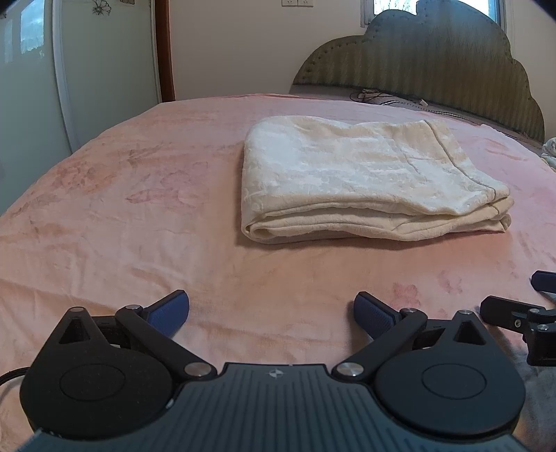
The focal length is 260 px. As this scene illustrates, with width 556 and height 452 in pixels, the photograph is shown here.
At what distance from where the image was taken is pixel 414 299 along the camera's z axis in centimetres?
15.0

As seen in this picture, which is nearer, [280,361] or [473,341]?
[473,341]

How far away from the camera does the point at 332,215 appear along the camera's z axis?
0.565ft

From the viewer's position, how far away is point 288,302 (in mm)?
151

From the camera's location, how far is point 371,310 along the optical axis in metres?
0.116

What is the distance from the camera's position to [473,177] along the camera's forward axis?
0.744 feet

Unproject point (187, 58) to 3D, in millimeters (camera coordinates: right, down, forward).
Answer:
(-522, -1023, 1208)

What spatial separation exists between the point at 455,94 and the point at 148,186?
1.745m

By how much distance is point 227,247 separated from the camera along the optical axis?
18.7cm

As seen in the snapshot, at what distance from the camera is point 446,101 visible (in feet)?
3.945

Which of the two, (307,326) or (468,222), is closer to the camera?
(307,326)

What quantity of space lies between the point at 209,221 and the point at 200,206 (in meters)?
0.026

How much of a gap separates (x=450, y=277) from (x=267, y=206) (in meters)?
0.147

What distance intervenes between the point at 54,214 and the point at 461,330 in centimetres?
34.7

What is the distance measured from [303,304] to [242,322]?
3.7 centimetres

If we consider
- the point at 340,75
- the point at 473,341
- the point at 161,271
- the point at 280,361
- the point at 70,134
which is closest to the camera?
the point at 473,341

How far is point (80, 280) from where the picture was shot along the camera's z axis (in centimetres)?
14.8

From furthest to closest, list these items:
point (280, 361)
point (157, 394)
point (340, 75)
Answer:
point (340, 75), point (280, 361), point (157, 394)

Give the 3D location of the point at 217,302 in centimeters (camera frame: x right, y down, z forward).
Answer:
(-3.6, 4.1, 15.0)

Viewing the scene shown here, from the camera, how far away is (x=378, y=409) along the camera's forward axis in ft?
0.149

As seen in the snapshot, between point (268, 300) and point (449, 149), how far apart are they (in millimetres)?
301

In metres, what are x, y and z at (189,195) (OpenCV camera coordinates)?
(-0.084, -0.036, 0.242)

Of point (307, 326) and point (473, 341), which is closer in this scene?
point (473, 341)
